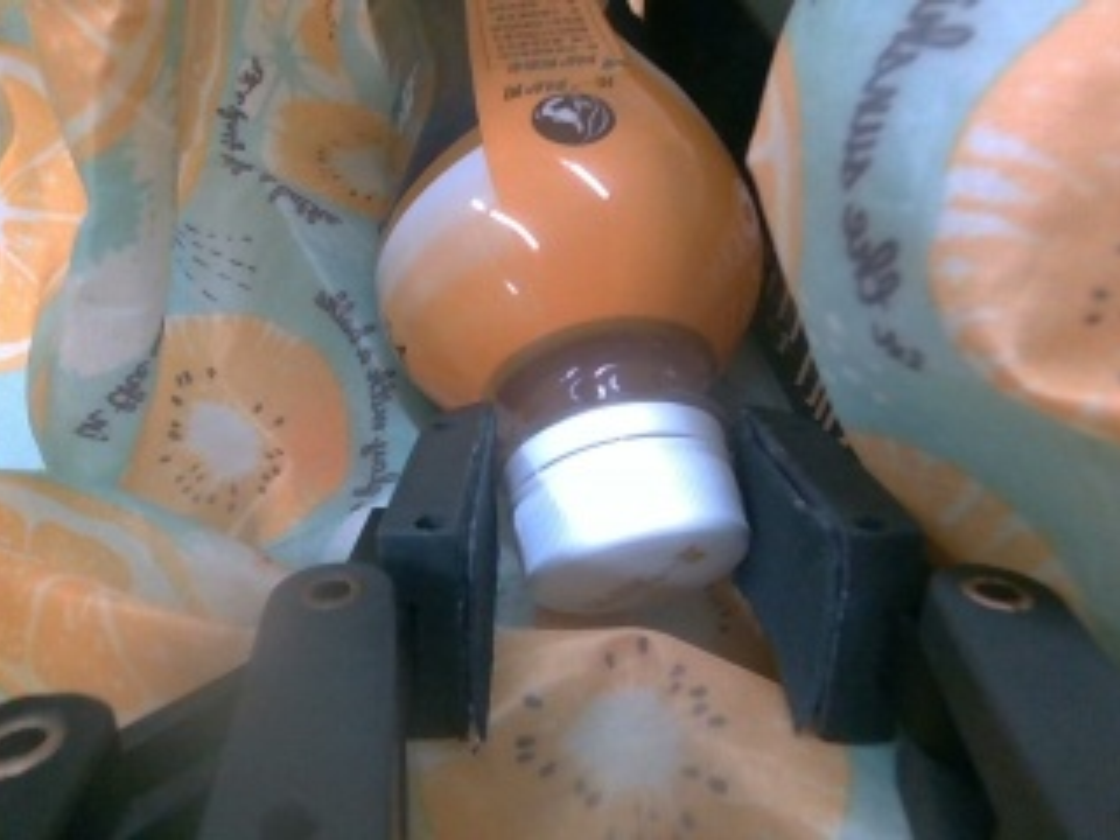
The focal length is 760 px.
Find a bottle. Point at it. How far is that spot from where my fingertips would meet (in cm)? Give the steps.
Where the fingertips would meet: pixel (608, 462), depth ≈ 11.2 cm
Bottle: pixel (568, 278), depth ≈ 11.4 cm
Forward = object depth − fingertip depth = 11.4 − 11.2 = 0.2 cm
Right of the fingertips ≈ -0.6 cm
Down from the fingertips ≈ -2.8 cm
Distance = √(forward² + right² + down²) = √(0.2² + (-0.6)² + (-2.8)²) = 2.9 cm
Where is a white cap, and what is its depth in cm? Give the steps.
Location: (624, 495)
Edge pixels: (519, 532), (732, 477)
Apparent size = √((732 − 519)² + (532 − 477)²) = 220 px
Real size ≈ 2.7 cm
Depth = focal length × real size ÷ apparent size = 760 × 2.7 ÷ 220 = 9.3 cm
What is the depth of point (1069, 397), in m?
0.072
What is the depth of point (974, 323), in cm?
7.6
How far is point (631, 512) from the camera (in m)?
0.088
